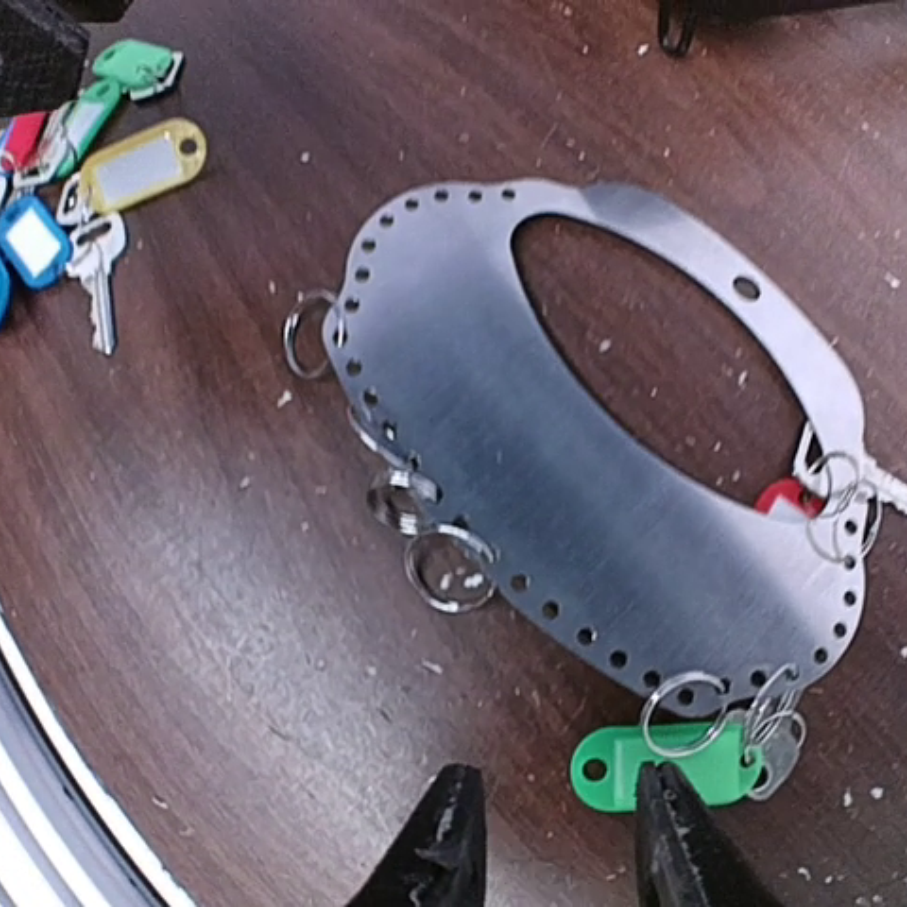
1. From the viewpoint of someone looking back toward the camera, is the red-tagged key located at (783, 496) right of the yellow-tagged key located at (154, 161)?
no
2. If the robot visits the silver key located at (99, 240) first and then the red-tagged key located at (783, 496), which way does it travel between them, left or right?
right
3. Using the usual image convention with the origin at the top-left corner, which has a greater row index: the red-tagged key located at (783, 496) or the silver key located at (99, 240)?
the red-tagged key
